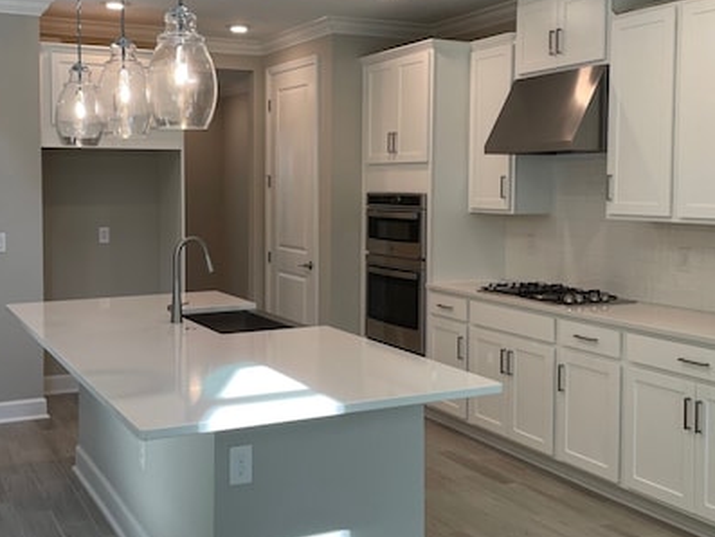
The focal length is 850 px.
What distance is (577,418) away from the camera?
4.26 m

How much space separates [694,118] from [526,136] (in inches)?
36.4

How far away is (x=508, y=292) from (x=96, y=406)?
232 centimetres

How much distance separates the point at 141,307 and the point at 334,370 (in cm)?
171

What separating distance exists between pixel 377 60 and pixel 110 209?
222 centimetres

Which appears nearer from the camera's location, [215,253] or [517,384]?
[517,384]

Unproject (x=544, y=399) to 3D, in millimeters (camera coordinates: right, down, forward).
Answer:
(946, 660, 4450)

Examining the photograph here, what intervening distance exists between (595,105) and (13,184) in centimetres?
345

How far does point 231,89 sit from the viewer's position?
7695 mm

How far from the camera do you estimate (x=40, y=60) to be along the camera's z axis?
5226 millimetres

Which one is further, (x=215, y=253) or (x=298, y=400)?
(x=215, y=253)

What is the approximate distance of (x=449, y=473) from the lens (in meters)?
4.52

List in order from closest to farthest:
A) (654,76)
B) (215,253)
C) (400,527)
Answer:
(400,527) → (654,76) → (215,253)

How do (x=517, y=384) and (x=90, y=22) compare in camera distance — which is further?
(x=90, y=22)

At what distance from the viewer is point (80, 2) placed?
498 centimetres

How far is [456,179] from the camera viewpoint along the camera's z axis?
529cm

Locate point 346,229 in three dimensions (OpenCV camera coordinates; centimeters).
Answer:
(-8, -27, 589)

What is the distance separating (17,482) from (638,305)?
3.25 m

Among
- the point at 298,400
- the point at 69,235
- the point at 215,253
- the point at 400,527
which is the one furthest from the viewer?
the point at 215,253

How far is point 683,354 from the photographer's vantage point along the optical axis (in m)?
3.69

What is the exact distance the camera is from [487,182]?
515cm

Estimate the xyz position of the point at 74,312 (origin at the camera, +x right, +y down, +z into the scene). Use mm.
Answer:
(-1344, 210, 3986)

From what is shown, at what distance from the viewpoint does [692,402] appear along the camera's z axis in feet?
12.0
